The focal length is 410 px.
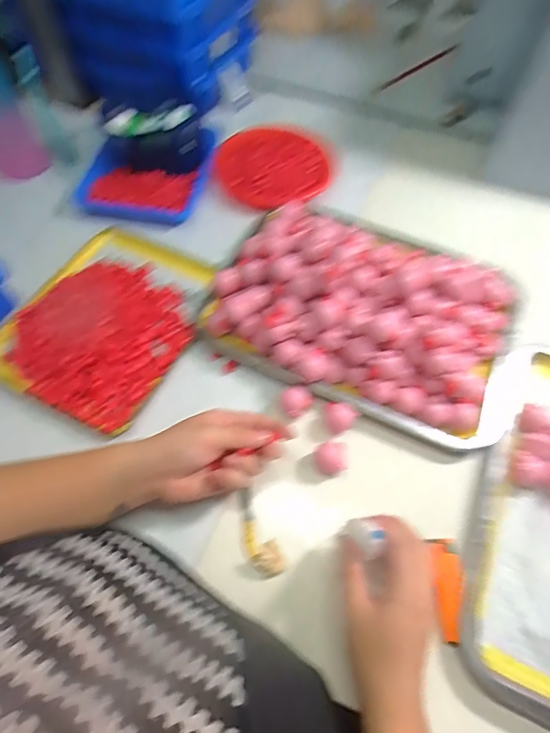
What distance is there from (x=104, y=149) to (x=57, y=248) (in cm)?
22.7

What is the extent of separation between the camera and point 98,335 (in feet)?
1.538

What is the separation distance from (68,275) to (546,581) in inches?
24.48

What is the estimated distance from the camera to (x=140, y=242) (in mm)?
583

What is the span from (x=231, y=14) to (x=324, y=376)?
25.17 inches

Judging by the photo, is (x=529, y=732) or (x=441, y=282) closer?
(x=529, y=732)

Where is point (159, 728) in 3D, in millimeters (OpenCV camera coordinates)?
(-57, 180, 205)

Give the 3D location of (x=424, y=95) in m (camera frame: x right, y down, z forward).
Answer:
(0.279, -0.504, 0.766)

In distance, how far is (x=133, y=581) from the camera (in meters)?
0.283

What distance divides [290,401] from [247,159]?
0.413 meters

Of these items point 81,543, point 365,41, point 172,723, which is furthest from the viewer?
point 365,41

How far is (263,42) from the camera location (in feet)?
2.629

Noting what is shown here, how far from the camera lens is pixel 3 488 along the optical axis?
341 mm

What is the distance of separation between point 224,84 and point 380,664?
2.706 ft

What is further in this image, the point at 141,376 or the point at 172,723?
the point at 141,376

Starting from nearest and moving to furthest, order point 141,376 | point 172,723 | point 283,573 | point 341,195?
point 172,723
point 283,573
point 141,376
point 341,195

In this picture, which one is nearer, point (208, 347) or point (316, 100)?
point (208, 347)

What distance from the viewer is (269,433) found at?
0.383m

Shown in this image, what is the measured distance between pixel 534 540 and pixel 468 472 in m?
0.080

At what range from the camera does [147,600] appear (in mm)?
277

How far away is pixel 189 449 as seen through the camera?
34.9 centimetres

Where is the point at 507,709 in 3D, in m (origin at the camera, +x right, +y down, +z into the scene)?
(0.184, 0.273, 0.327)

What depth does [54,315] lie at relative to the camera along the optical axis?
0.488 metres
